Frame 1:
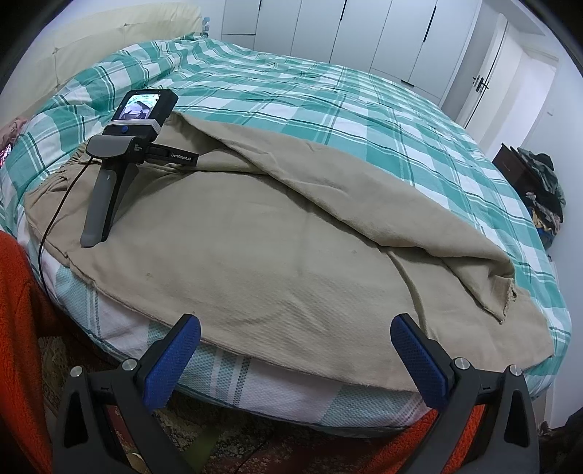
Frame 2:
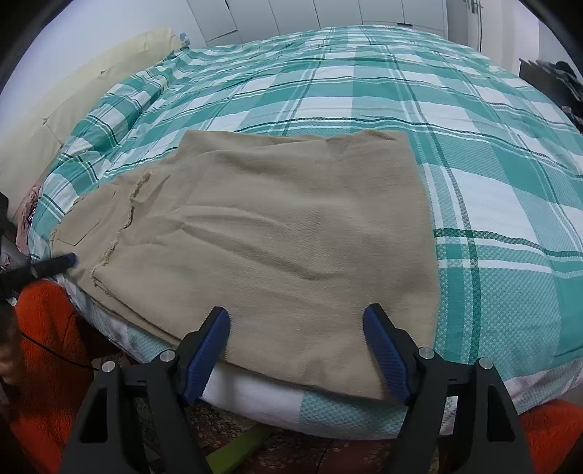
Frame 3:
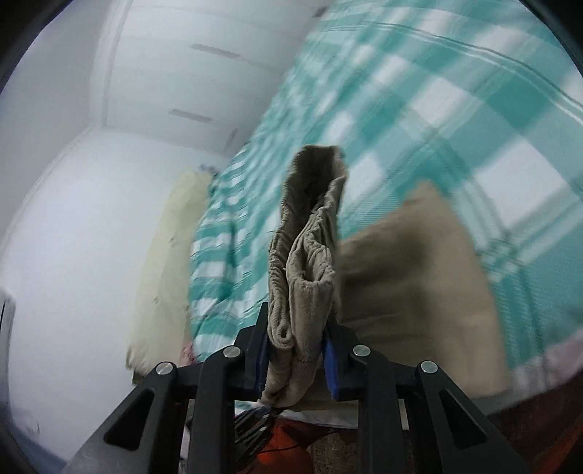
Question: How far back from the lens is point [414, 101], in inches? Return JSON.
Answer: {"estimate_in": 9.2}

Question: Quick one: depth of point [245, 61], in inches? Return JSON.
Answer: {"estimate_in": 59.3}

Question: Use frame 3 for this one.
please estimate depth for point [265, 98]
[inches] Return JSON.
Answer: {"estimate_in": 72.9}

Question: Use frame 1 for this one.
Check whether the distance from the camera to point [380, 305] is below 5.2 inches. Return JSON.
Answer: {"estimate": false}

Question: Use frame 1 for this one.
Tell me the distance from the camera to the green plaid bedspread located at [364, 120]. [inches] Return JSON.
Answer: {"estimate_in": 19.1}

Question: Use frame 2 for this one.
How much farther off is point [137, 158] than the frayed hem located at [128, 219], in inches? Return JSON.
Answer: {"estimate_in": 6.7}

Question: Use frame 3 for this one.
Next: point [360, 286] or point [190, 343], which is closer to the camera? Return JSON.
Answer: {"estimate": "point [360, 286]"}

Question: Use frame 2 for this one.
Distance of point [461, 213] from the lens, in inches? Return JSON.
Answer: {"estimate_in": 5.1}

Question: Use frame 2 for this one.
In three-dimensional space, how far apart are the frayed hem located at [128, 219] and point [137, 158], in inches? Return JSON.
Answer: {"estimate_in": 11.2}

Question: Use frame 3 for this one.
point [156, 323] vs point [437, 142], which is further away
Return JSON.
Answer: {"estimate": "point [156, 323]"}

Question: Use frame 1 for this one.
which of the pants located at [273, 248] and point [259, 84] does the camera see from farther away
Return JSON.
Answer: {"estimate": "point [259, 84]"}

